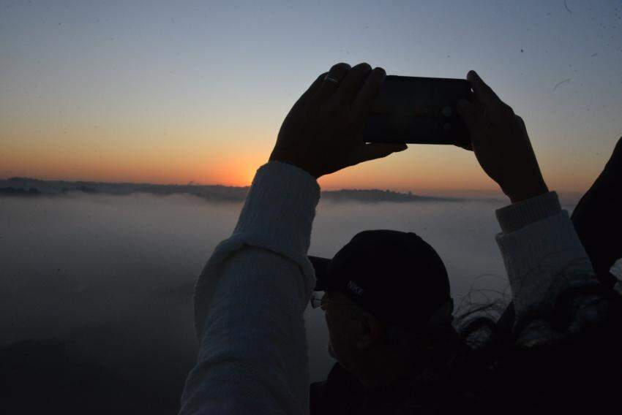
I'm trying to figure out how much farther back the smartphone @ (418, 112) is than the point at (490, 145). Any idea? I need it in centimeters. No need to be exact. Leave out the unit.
9
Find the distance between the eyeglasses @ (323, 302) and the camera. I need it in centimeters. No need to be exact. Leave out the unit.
82
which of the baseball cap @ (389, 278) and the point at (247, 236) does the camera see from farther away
baseball cap @ (389, 278)
